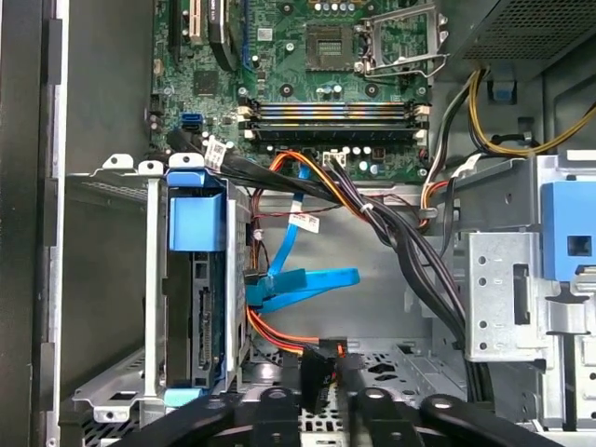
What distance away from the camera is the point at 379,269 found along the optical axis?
0.336 m

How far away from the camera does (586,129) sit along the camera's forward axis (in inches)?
10.47

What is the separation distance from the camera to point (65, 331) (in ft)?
0.648

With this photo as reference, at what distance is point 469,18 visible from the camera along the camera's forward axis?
260mm

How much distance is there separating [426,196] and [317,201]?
9.0 cm

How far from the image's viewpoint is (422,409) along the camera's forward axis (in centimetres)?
11.1

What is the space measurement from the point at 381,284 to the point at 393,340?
0.051m

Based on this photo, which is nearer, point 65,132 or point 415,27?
point 65,132

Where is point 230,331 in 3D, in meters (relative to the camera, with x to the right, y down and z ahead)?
(-0.033, 0.053, 0.189)

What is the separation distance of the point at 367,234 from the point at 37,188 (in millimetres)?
252

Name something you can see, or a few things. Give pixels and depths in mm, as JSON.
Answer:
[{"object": "disk", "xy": [207, 318], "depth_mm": 184}]

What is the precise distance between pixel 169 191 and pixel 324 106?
180 mm

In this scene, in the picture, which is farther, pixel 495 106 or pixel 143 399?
pixel 495 106

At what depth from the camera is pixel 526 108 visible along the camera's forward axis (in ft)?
1.087

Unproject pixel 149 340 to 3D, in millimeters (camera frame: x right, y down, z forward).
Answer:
(-72, 56, 182)

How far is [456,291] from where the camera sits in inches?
8.49

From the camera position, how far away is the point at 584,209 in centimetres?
16.5

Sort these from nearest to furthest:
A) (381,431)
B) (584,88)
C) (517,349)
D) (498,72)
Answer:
(381,431), (517,349), (584,88), (498,72)
